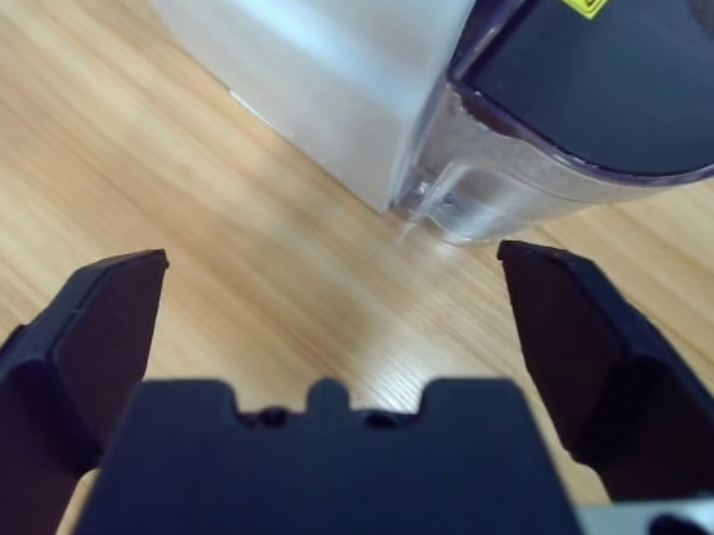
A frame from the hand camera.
how far away is the surface at (423,179) from the camera in this shot
0.191m.
Work out how far the surface at (669,66) is from the camera's viewpoint.
0.111m.
What's the camera's distance to the surface at (248,325)?
0.272m.
Give me the depth of the surface at (191,54).
0.284m.
Depth to the surface at (145,107), please.
0.282m.
Compute the depth of the surface at (62,226) in camera coordinates.
0.276m.
